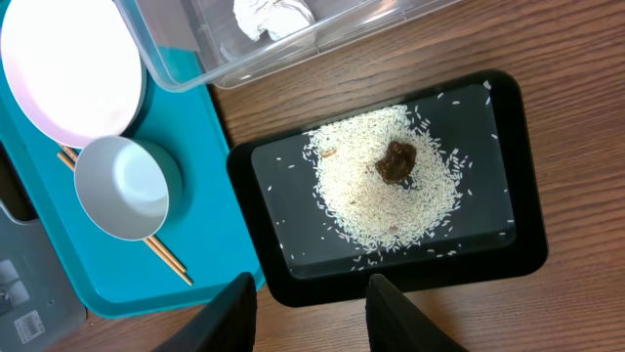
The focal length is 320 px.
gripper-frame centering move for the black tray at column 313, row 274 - right 0.003 m, down 0.190 m
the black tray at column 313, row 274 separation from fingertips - 0.290 m
